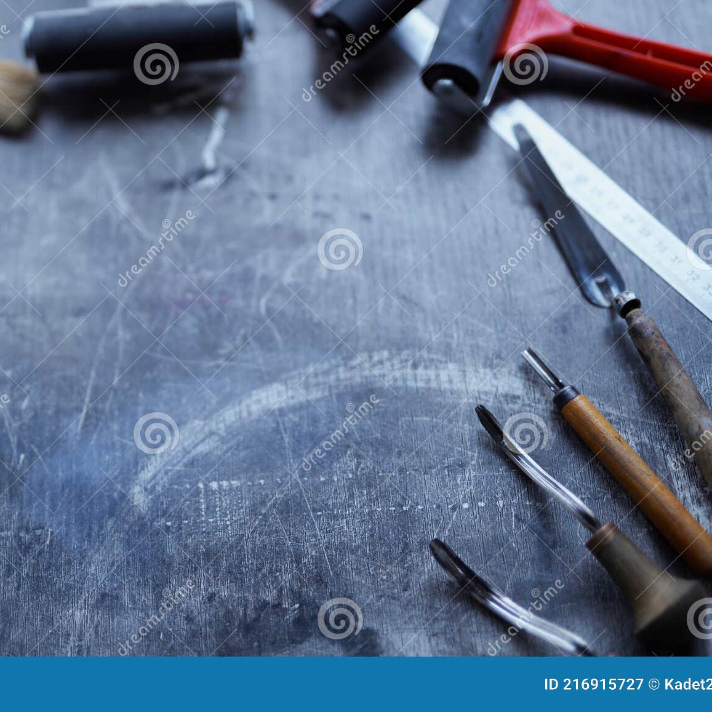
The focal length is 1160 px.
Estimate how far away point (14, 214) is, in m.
0.588
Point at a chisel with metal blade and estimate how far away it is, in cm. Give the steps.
Pixel: (616, 556)
Opposite edges: (478, 406), (689, 638)
Span in pixels = √((689 − 478)² + (638 − 406)²) = 314 px
Physical span ≈ 13.3 cm
Depth = focal length × physical span / span in pixels = 1160 × 13.3 / 314 = 49.1 cm
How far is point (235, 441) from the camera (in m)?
0.550
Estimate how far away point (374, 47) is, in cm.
60.7
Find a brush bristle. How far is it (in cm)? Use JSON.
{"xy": [0, 96], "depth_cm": 59.8}
